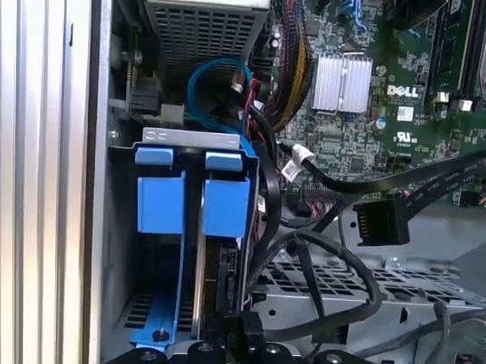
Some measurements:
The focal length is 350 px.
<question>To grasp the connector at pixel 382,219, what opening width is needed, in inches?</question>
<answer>0.6 in.</answer>
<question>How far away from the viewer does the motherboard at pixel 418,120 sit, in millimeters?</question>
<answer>292 mm.</answer>
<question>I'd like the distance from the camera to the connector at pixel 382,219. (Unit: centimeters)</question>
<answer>10.7 cm.</answer>
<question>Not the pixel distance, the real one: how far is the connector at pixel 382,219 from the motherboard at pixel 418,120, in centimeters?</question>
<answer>23.8 cm.</answer>
